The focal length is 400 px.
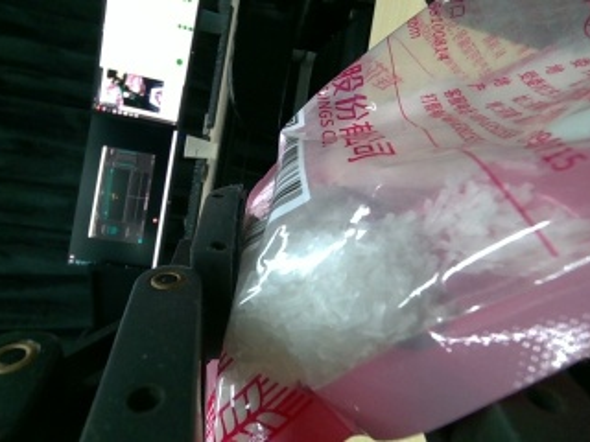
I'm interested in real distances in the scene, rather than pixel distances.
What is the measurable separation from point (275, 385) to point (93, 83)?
5.254ft

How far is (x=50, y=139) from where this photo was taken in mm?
1607

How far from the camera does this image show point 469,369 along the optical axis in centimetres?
6.1

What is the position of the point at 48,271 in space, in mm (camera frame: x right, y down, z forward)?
(-1035, 214, 1592)

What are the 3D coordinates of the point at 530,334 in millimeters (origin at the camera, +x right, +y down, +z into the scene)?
(33, 16, 59)

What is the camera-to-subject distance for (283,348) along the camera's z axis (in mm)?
77

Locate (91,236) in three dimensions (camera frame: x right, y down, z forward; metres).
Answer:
(-0.742, 0.057, 1.393)

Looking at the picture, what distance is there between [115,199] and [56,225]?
0.408 m

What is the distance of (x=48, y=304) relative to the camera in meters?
1.593

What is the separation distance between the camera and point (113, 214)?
141.0 cm

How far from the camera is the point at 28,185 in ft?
5.186

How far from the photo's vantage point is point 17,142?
5.176ft

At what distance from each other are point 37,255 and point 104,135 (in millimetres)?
620

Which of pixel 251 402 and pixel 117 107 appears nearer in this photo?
pixel 251 402

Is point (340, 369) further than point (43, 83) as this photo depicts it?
No

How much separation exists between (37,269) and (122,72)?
889 millimetres

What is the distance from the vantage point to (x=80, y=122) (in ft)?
5.363

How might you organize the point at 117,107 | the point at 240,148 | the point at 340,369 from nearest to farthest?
the point at 340,369
the point at 117,107
the point at 240,148

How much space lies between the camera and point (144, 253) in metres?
1.438

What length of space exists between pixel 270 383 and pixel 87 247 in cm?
151.3

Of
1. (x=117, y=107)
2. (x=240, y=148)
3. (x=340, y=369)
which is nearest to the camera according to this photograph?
(x=340, y=369)

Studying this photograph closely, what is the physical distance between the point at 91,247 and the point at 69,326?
0.467m
